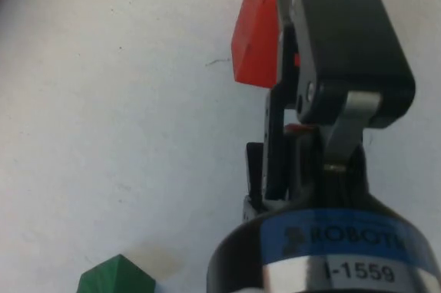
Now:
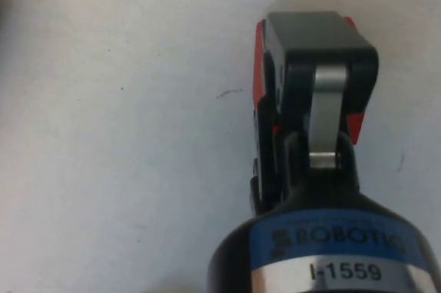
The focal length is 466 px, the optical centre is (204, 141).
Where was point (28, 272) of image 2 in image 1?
[12, 223]
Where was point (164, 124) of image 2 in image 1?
[156, 87]
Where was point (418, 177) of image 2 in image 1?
[385, 161]
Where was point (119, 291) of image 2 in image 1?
[97, 250]
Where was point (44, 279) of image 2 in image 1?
[26, 232]
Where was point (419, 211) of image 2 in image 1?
[383, 194]
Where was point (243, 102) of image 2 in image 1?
[231, 72]
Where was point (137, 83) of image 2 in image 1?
[134, 44]
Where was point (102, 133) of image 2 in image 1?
[97, 90]
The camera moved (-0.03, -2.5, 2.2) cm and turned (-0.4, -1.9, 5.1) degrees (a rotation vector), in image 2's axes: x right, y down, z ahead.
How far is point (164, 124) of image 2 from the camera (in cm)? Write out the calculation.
In image 1: (156, 87)
Lens distortion: small
Corrected for the turn = (156, 87) rotated by (0.4, 1.9, -5.1) degrees = (167, 88)
Shift in y = 88 - 124 = -36 px
Pixels from centre = 88 - 141 = -53 px
Depth = (focal length × move down - pixels from centre × move ahead) / shift = (466 × (-2.5) - (-53) × 2.2) / (-36) = (-1165 - (-116.6)) / (-36) = -1048.4 / (-36) = 29.1 cm
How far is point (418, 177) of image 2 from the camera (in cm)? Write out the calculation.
In image 1: (385, 161)
Lens distortion: small
Corrected for the turn = (385, 161) rotated by (0.4, 1.9, -5.1) degrees = (404, 141)
Shift in y = 141 - 177 = -36 px
Pixels from centre = 141 - 141 = 0 px
Depth = (focal length × move down - pixels from centre × move ahead) / shift = (466 × (-2.5) - 0 × 2.2) / (-36) = (-1165 - 0) / (-36) = -1165 / (-36) = 32.4 cm
